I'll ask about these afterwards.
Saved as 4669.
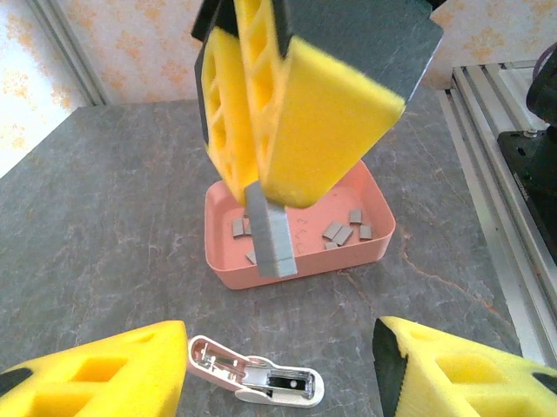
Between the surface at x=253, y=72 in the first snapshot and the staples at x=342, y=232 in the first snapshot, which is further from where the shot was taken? From the camera's viewpoint, the farther of the staples at x=342, y=232 in the first snapshot and the surface at x=253, y=72 in the first snapshot is the staples at x=342, y=232 in the first snapshot.
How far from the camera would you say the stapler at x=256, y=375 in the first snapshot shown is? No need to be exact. In camera coordinates, the stapler at x=256, y=375 in the first snapshot shown has a depth of 26 cm.
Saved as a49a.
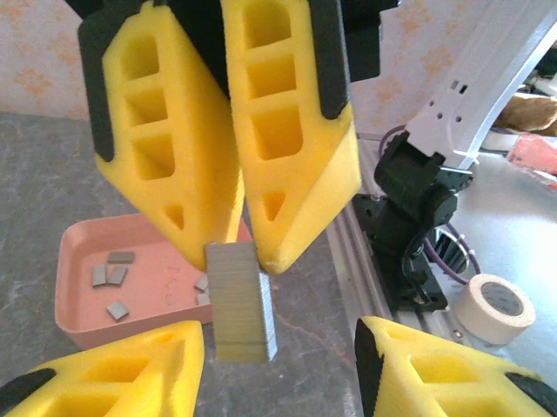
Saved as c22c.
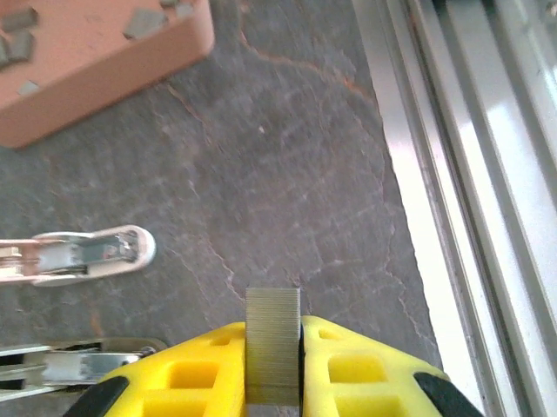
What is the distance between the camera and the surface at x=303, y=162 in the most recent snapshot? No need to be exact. From where the picture was taken, the surface at x=303, y=162 in the most recent snapshot is about 21 cm away.
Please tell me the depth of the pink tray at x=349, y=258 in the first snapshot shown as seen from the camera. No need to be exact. The distance between the camera and the pink tray at x=349, y=258 in the first snapshot shown comes out to 32 cm.
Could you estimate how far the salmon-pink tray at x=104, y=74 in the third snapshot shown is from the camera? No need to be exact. From where the picture was taken, the salmon-pink tray at x=104, y=74 in the third snapshot shown is about 20 cm away.
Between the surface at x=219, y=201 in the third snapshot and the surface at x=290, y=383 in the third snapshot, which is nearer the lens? When the surface at x=290, y=383 in the third snapshot and the surface at x=219, y=201 in the third snapshot are compared by distance to the camera, the closer is the surface at x=290, y=383 in the third snapshot.
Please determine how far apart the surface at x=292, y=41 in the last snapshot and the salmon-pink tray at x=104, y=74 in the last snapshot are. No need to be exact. A string stretched from the surface at x=292, y=41 in the last snapshot to the salmon-pink tray at x=104, y=74 in the last snapshot would measure 12 cm.
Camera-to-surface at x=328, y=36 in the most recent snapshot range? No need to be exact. The range from the camera to the surface at x=328, y=36 in the most recent snapshot is 23 cm.
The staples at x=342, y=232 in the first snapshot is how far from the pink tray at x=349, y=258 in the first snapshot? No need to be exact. Going straight from the pink tray at x=349, y=258 in the first snapshot to the staples at x=342, y=232 in the first snapshot covers 5 cm.
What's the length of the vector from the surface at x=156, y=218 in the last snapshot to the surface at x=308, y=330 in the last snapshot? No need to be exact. The vector from the surface at x=156, y=218 in the last snapshot to the surface at x=308, y=330 in the last snapshot has a length of 16 cm.
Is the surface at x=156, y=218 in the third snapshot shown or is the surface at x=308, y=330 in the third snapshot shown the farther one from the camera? When the surface at x=156, y=218 in the third snapshot shown and the surface at x=308, y=330 in the third snapshot shown are compared by camera distance, the farther is the surface at x=156, y=218 in the third snapshot shown.
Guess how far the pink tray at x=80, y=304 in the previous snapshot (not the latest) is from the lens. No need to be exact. The distance from the camera to the pink tray at x=80, y=304 in the previous snapshot (not the latest) is 32 cm.
